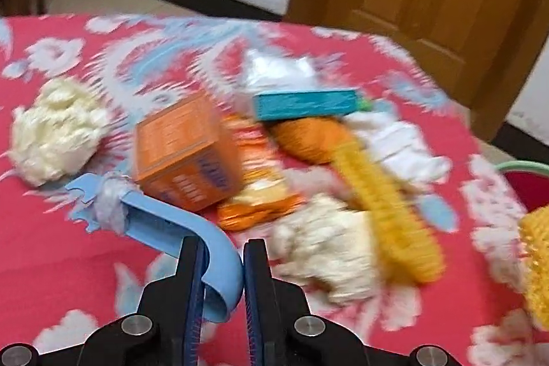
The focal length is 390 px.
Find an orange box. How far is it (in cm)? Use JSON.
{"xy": [185, 155], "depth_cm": 19.9}
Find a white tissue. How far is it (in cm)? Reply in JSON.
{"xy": [53, 135], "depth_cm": 22.7}
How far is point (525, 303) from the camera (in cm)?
21.2
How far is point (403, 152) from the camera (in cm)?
26.2
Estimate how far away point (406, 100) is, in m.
0.386
